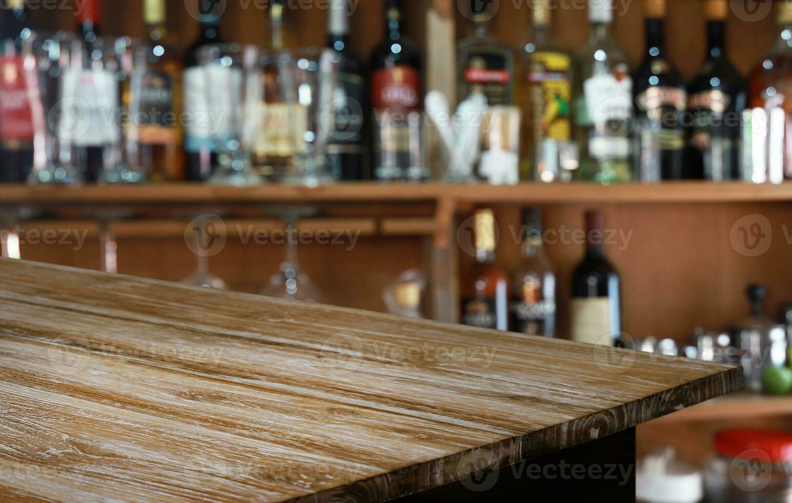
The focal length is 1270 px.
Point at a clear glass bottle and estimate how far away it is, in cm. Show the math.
Pixel: (534, 284)
Endpoints: (532, 208), (534, 334)
Span in the image = √((534 − 532)² + (334 − 208)²) = 126 px
Real span ≈ 19.6 cm
Depth = focal length × real span ÷ span in the image = 1270 × 19.6 ÷ 126 = 197.6 cm
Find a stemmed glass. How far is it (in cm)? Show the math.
Pixel: (232, 109)
Endpoints: (229, 43), (235, 185)
Span in the image = √((235 − 229)² + (185 − 43)²) = 142 px
Real span ≈ 19.8 cm
Depth = focal length × real span ÷ span in the image = 1270 × 19.8 ÷ 142 = 177.1 cm
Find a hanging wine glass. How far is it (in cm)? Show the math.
Pixel: (291, 269)
Endpoints: (290, 208), (292, 300)
Span in the image = √((292 − 290)² + (300 − 208)²) = 92 px
Real span ≈ 12.6 cm
Depth = focal length × real span ÷ span in the image = 1270 × 12.6 ÷ 92 = 173.9 cm
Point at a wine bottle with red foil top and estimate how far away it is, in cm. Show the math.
Pixel: (595, 291)
Endpoints: (594, 211), (597, 343)
Span in the image = √((597 − 594)² + (343 − 211)²) = 132 px
Real span ≈ 20.2 cm
Depth = focal length × real span ÷ span in the image = 1270 × 20.2 ÷ 132 = 194.3 cm
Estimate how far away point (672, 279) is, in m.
2.12
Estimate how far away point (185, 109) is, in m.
1.80
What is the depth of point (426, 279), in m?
1.91
